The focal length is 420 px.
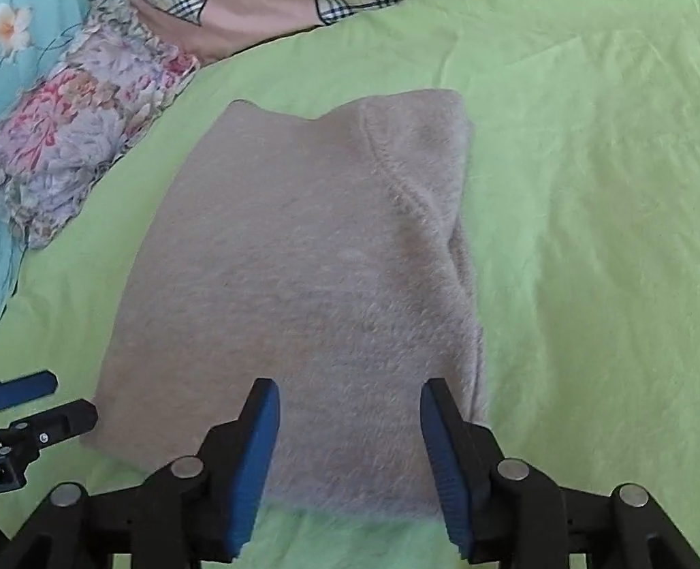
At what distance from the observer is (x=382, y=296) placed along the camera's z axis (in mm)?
187

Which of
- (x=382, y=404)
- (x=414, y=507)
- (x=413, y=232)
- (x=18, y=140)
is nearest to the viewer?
(x=414, y=507)

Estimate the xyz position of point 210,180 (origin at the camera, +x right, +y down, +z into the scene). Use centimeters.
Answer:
(-9.7, -7.2, 27.3)

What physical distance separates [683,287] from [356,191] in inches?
7.10

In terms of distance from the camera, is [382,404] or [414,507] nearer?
[414,507]

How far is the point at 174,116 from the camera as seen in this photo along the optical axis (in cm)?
57.5

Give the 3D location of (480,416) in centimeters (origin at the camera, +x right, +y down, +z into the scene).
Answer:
(4.9, 5.0, 14.7)

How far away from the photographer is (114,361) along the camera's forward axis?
0.231 metres

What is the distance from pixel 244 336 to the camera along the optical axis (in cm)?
19.9

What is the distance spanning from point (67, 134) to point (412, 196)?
1.946 feet

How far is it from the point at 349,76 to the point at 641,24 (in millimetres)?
328

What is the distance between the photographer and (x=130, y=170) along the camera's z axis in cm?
53.7

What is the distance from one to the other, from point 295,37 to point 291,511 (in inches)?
23.42

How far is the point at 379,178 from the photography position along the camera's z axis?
0.225 metres

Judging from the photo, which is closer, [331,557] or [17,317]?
[331,557]

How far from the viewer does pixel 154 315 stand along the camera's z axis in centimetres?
22.5

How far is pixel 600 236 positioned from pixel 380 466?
173mm

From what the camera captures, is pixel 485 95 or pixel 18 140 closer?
pixel 485 95

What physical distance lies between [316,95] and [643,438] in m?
0.424

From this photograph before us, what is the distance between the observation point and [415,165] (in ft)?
0.749

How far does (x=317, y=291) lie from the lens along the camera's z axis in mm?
195

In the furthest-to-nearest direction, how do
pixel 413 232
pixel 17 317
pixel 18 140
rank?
pixel 18 140, pixel 17 317, pixel 413 232

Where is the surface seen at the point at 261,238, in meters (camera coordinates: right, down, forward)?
(-0.047, -0.024, 0.219)
